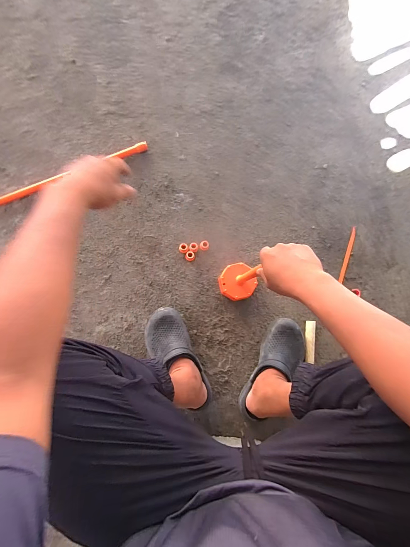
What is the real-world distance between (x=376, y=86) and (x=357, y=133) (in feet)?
0.55

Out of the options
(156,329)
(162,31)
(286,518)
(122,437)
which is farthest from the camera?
(162,31)

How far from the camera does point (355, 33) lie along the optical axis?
0.89 meters

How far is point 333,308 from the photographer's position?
338 mm

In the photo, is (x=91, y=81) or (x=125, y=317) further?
(x=91, y=81)

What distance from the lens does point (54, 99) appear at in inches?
32.48

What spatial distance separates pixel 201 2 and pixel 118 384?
1.17 m

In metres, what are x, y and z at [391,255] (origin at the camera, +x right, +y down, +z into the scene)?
(0.556, -0.050, 0.792)

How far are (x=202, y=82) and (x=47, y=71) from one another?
1.596 feet

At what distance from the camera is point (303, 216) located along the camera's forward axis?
0.80m

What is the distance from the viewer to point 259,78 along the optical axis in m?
0.86

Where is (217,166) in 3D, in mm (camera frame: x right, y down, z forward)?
(36, -324, 817)

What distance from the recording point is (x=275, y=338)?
696 millimetres

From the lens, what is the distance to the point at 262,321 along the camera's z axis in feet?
2.49

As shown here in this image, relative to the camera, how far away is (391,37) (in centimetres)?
86.4

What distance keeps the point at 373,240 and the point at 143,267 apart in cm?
69.0

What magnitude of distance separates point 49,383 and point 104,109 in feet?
2.84

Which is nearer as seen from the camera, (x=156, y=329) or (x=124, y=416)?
(x=124, y=416)

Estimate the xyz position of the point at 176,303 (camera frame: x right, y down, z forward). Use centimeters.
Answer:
(-8.3, 8.9, 74.7)

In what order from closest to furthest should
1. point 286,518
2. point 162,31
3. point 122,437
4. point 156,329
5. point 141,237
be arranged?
point 286,518, point 122,437, point 156,329, point 141,237, point 162,31

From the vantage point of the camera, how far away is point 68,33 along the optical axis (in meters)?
0.86

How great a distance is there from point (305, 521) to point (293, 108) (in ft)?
3.23

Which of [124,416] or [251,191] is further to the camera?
[251,191]
